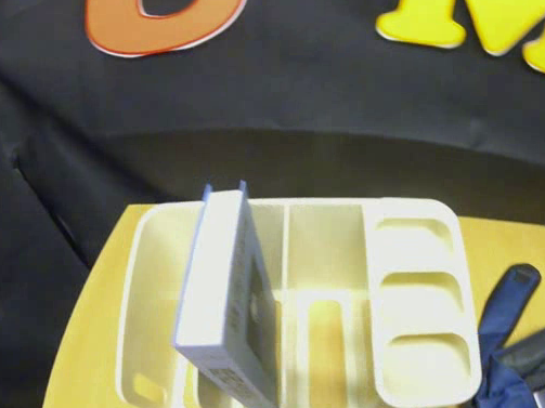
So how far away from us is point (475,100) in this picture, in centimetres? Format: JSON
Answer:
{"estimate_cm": 39}
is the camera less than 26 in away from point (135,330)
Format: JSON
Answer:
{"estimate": true}
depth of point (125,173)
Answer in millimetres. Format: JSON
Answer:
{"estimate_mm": 617}
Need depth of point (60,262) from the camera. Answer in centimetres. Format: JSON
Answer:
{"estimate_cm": 74}
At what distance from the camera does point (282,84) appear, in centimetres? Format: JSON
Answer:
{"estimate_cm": 46}
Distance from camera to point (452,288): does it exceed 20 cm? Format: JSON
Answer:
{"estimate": true}
